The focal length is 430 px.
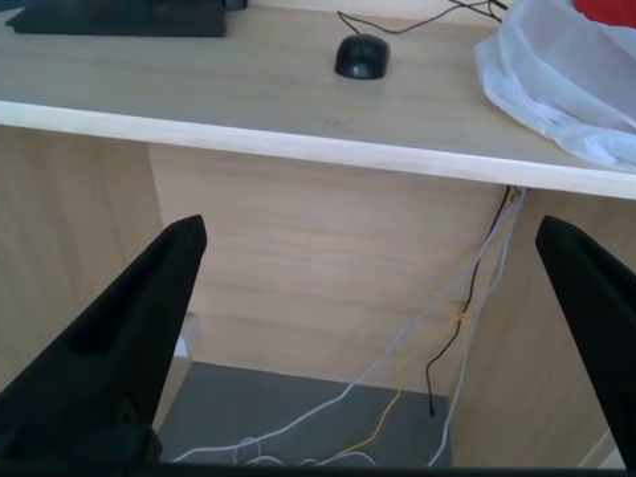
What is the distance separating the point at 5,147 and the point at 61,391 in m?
0.636

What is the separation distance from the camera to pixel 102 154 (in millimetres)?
755

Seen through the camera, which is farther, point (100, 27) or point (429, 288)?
point (429, 288)

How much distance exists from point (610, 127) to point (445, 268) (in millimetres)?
672

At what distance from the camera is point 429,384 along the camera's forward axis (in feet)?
3.749

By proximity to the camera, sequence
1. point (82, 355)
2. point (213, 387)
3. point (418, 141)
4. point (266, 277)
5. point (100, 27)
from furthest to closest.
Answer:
point (213, 387)
point (266, 277)
point (100, 27)
point (418, 141)
point (82, 355)

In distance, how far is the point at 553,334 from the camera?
0.618 metres

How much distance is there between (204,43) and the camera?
490mm

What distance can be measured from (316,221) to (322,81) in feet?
1.793

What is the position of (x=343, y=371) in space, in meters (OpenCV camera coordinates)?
(0.072, 0.378, 1.198)

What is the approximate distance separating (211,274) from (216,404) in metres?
0.387

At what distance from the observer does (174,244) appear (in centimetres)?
11.2

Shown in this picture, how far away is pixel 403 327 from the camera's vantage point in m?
1.057

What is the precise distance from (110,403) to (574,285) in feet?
0.352

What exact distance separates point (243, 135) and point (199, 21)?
33.3cm

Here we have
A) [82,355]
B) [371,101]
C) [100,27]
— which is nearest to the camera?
[82,355]

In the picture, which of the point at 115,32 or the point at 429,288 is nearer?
the point at 115,32

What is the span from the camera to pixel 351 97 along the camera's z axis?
356 mm

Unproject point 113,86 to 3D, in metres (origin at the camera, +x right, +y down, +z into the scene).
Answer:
(-0.159, -0.118, 0.341)

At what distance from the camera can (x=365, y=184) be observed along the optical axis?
2.809 ft

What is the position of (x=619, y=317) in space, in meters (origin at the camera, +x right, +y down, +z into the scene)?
(0.064, 0.017, 0.086)

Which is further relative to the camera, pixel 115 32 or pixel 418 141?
pixel 115 32

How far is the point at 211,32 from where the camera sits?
1.680 feet
